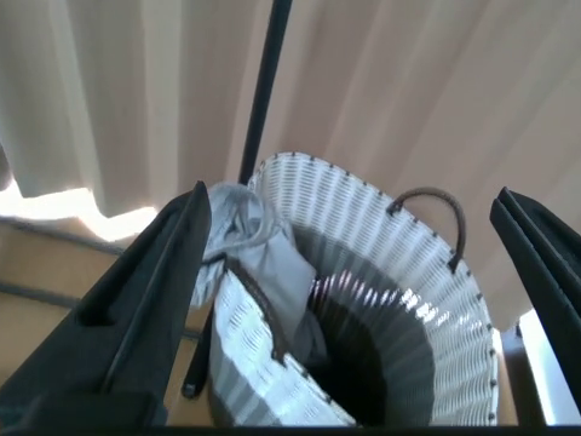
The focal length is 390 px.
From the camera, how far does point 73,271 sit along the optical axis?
863 millimetres

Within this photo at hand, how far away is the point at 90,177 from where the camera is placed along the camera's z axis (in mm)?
938

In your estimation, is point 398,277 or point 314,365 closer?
point 398,277

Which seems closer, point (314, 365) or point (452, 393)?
point (452, 393)

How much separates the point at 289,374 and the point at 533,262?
0.304m

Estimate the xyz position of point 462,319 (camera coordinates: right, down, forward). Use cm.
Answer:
(25.6, 15.0, 56.1)

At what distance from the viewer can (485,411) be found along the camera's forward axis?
448 millimetres

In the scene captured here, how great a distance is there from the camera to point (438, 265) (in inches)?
23.58

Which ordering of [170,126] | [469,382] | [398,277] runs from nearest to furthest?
[469,382], [398,277], [170,126]

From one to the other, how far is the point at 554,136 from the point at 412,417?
0.584m

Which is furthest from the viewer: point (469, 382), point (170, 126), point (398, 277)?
point (170, 126)

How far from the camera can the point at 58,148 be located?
867 millimetres

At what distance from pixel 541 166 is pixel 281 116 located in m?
0.544

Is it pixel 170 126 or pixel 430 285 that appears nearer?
pixel 430 285

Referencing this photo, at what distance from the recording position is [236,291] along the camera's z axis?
0.434 m

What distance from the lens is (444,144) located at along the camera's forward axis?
757 mm

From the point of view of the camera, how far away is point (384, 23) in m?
0.614

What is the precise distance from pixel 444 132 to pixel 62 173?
824 millimetres

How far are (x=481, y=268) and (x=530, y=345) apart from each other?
0.257 metres

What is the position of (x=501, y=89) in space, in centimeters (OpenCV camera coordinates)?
(37.3, -22.8, 66.2)

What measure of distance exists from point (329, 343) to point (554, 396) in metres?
0.557

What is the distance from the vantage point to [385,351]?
0.745 meters

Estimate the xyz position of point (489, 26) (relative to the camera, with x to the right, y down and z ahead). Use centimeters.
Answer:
(31.5, -30.4, 59.3)
